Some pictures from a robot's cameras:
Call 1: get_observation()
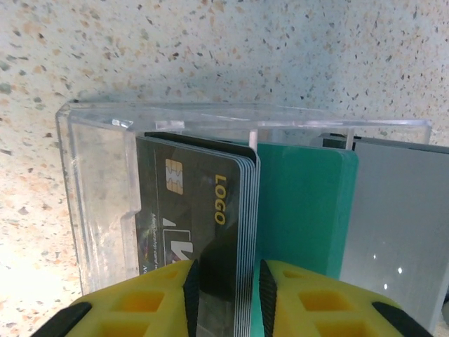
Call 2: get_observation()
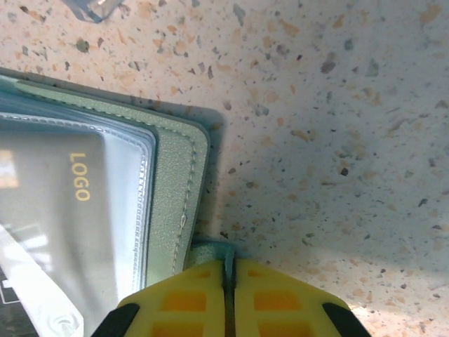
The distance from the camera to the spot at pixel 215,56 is 67 millimeters.
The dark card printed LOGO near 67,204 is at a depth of 87 millimeters.
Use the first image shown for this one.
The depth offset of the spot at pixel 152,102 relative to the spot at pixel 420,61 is -73 millimeters.
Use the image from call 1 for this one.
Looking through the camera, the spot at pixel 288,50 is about 135 millimeters away.
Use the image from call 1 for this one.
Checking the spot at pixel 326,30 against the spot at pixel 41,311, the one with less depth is the spot at pixel 41,311.
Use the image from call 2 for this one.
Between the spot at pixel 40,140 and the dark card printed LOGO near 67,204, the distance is 21 millimeters.
